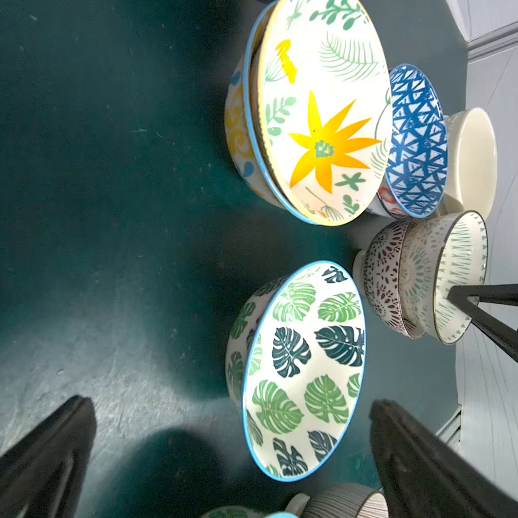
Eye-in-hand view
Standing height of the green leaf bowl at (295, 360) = 5.5 cm
